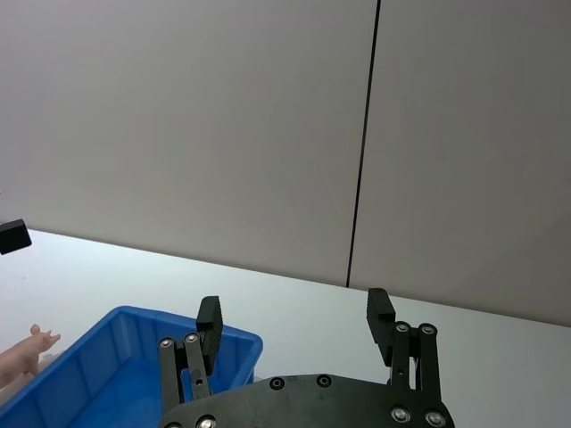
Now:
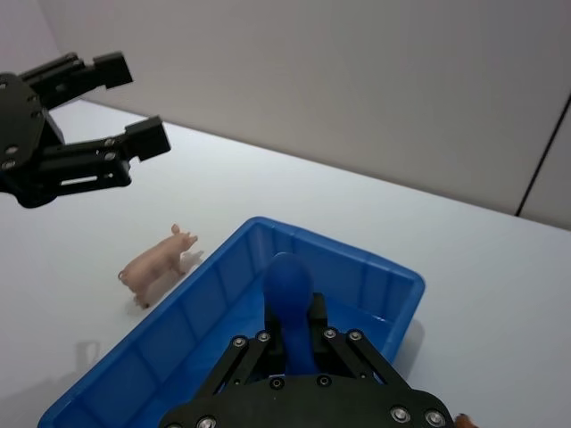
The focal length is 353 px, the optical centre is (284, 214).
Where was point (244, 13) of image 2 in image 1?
[115, 135]
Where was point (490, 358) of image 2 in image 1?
hidden
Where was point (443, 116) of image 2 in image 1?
[280, 213]
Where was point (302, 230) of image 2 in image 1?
[162, 313]
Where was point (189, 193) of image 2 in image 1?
[54, 296]
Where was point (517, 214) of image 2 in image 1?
[347, 285]
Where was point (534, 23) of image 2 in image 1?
[323, 152]
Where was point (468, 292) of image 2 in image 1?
[308, 350]
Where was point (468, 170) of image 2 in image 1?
[305, 254]
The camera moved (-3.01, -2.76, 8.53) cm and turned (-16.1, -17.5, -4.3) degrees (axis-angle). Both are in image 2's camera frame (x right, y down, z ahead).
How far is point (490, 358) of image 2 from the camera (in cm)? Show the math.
In image 1: hidden, so can't triangulate
Depth by eye ~ 30.4 cm
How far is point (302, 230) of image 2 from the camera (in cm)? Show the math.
In image 1: (162, 313)
Lens distortion: small
Corrected for the turn = (162, 313) rotated by (16.1, 17.5, 4.3) degrees = (274, 204)
Shift in x = 274 - 302 = -28 px
Pixels from centre = 274 - 284 = -10 px
Depth = (focal length * move right - pixels from centre * move ahead) / shift = (353 * (-3.01) - (-10) * 8.53) / (-28) = (-1062.53 - (-85.3)) / (-28) = -977.23 / (-28) = 34.9 cm
